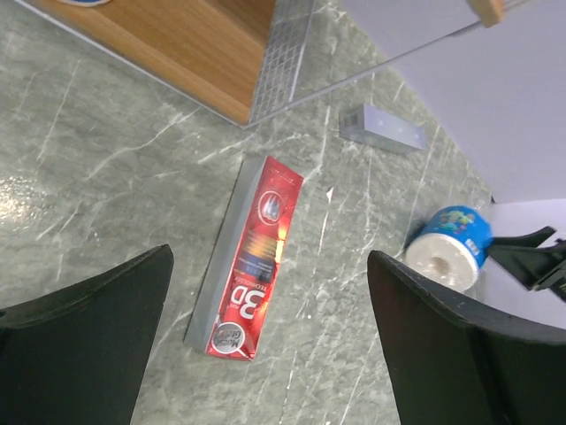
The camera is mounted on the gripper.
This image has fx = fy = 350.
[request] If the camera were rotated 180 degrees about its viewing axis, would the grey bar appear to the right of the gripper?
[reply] No.
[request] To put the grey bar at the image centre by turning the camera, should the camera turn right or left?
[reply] Right.
